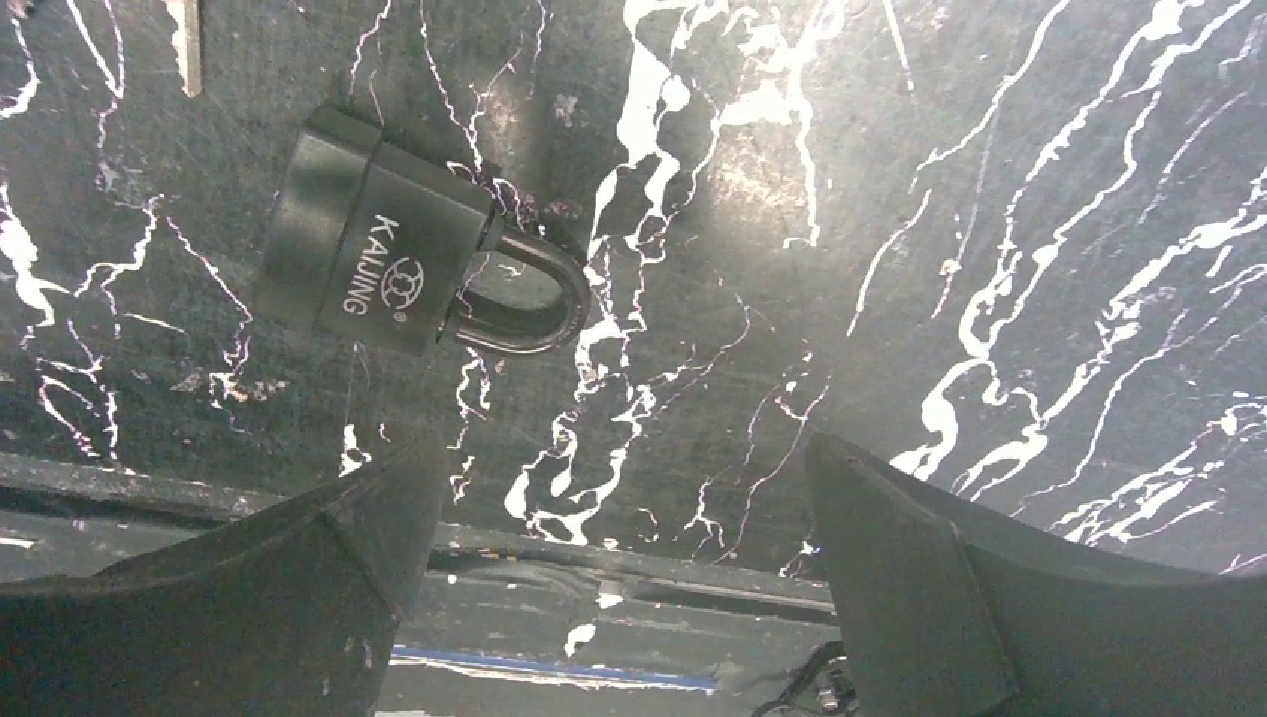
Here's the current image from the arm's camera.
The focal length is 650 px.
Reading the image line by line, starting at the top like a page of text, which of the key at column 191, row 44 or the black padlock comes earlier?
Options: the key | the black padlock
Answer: the key
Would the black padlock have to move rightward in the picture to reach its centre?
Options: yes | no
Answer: yes
